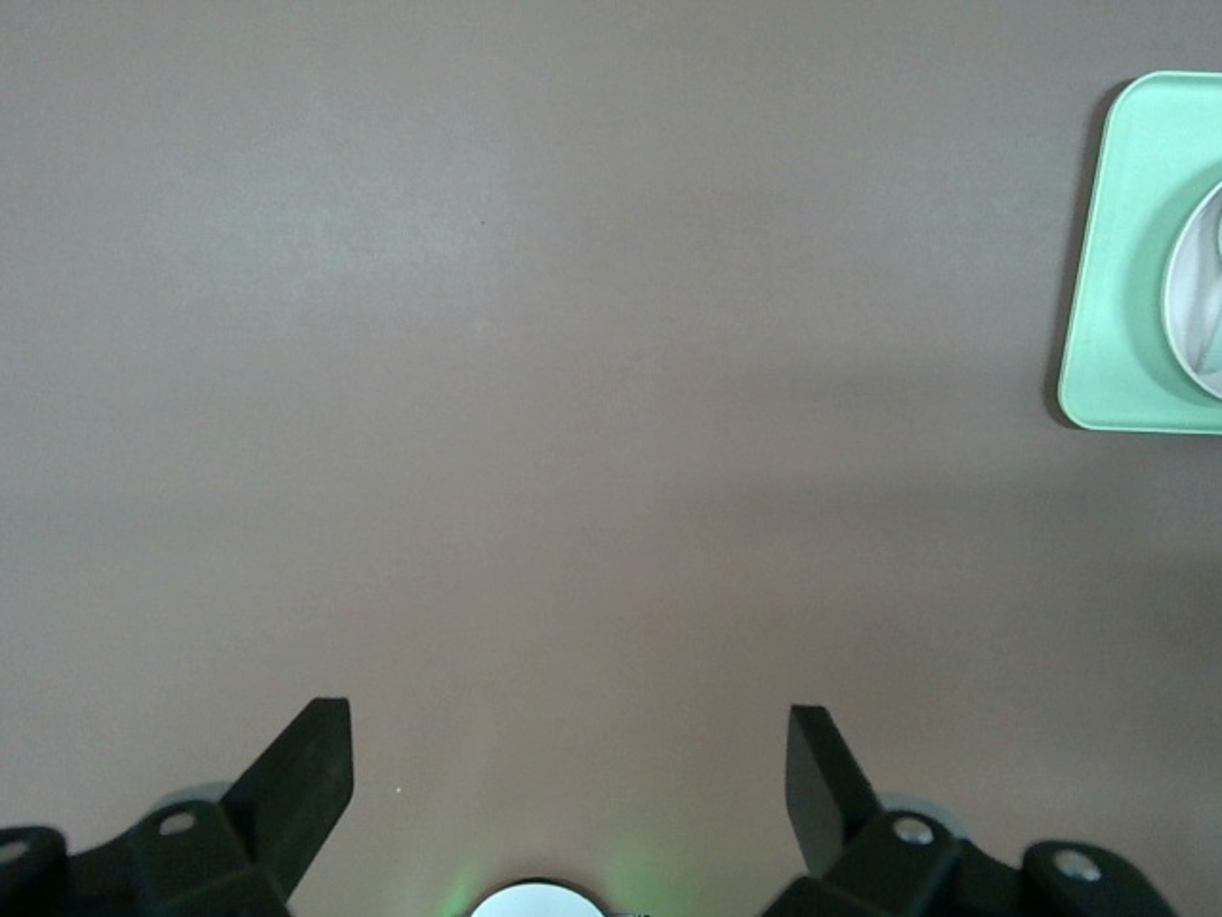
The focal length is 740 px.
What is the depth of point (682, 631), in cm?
64.5
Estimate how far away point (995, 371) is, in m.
0.594
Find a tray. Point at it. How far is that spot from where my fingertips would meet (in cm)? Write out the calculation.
Where the fingertips would meet: at (570, 746), depth ≈ 16.4 cm
Tray: at (1159, 153), depth ≈ 55.6 cm
Forward = object depth - fingertip depth = 55.6 - 16.4 = 39.2 cm
Right of the fingertips ≈ 42.1 cm
Down from the fingertips ≈ -29.9 cm
Straight-line distance = sqrt(forward^2 + right^2 + down^2) = sqrt(39.2^2 + 42.1^2 + (-29.9)^2) = 64.8 cm
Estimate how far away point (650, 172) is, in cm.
56.1
